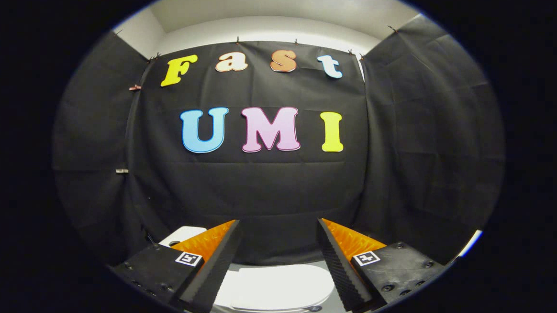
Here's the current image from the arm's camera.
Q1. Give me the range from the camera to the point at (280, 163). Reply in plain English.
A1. The point at (280, 163) sits about 0.940 metres away.

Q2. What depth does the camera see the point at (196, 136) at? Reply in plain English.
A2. The point at (196, 136) sits about 0.894 metres away.

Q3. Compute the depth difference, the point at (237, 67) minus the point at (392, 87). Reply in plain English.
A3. The point at (237, 67) is farther by 0.220 metres.

